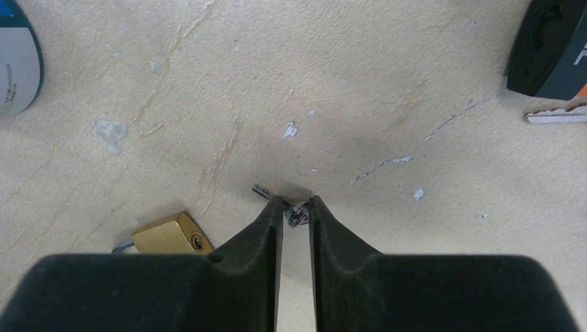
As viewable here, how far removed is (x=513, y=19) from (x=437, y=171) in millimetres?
68

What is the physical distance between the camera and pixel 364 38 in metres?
0.119

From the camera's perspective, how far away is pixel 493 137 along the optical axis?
5.33 inches

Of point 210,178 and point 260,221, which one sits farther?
point 210,178

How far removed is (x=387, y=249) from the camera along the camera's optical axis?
16.6cm

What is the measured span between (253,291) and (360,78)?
0.100m

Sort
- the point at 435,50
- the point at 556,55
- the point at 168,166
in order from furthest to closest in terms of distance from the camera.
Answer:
the point at 168,166
the point at 435,50
the point at 556,55

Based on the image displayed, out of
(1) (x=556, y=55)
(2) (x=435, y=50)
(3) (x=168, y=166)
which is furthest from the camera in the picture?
(3) (x=168, y=166)

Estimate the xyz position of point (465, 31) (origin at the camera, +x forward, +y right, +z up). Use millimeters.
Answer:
(116, 65, 55)

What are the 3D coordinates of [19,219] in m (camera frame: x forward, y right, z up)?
(0.166, -0.157, -0.027)

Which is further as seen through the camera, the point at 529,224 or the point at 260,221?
the point at 529,224

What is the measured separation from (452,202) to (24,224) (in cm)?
23.4

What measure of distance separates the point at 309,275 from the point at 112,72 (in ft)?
0.472

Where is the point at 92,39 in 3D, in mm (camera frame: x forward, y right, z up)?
(122, -85, 54)

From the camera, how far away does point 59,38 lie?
123 mm

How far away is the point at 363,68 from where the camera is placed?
0.124m

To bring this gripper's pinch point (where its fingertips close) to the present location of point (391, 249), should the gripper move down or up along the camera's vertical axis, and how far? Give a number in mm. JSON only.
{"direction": "down", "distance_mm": 28}

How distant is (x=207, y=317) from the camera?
0.130ft

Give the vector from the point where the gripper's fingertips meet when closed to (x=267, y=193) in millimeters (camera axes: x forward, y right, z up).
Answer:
(2, -14, 4)

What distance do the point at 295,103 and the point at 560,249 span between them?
165 millimetres

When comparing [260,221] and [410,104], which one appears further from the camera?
[410,104]

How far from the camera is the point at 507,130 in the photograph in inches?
5.26

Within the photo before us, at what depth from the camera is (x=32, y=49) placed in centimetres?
12.1

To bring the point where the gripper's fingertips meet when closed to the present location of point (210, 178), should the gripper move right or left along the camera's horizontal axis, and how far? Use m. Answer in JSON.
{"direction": "left", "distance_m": 0.043}

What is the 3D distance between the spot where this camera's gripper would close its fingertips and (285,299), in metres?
0.076

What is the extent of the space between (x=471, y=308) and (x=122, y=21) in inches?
5.72

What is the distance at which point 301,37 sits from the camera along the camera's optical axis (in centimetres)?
11.9
